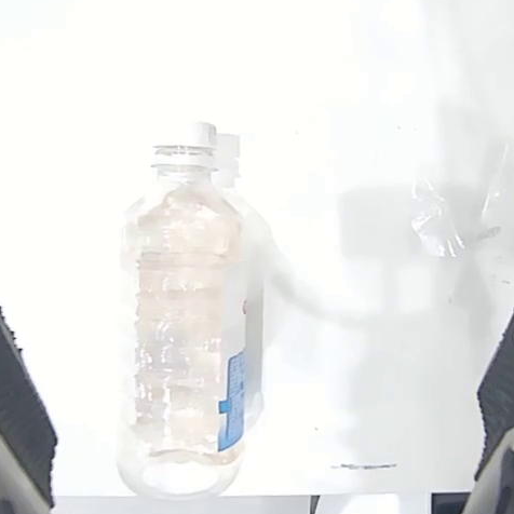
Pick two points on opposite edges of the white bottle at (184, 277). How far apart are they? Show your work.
Actual size ≈ 17.8 cm
Opposite edges: (180, 496), (187, 127)
Apparent size = √((187 - 180)² + (496 - 127)²) = 369 px
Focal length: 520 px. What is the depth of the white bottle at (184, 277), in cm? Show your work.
Distance from the camera = focal length · actual size / apparent size = 520 · 17.8 / 369 = 25.1 cm
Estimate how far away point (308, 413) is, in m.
0.300
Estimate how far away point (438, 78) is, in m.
0.257
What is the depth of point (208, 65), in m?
0.269
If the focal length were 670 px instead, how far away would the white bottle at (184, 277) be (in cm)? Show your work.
Distance from the camera = focal length · actual size / apparent size = 670 · 17.8 / 369 = 32.3 cm
